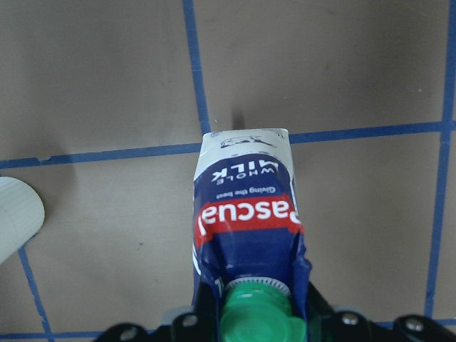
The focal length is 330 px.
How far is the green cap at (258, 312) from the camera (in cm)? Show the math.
Real span ≈ 2.6 cm
Opposite edges: (222, 312), (291, 312)
Span in the image = 291 - 222 = 69 px
Distance = focal length * real span / span in the image = 330 * 2.6 / 69 = 12.4 cm
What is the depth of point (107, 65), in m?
0.324
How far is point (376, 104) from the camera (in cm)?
32.1
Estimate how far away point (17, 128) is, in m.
0.350
